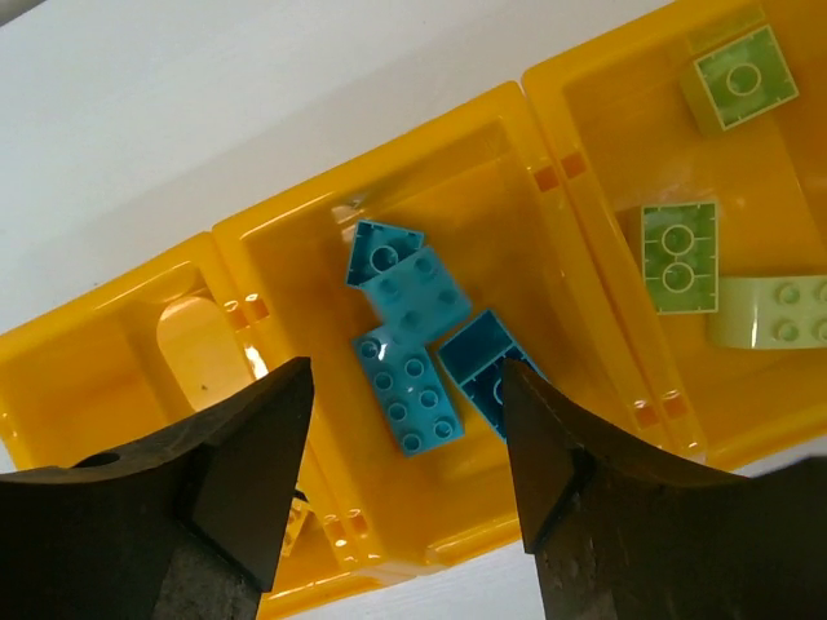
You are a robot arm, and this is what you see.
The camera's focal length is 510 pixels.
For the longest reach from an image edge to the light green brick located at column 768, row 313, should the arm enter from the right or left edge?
left
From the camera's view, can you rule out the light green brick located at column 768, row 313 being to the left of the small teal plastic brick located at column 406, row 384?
yes
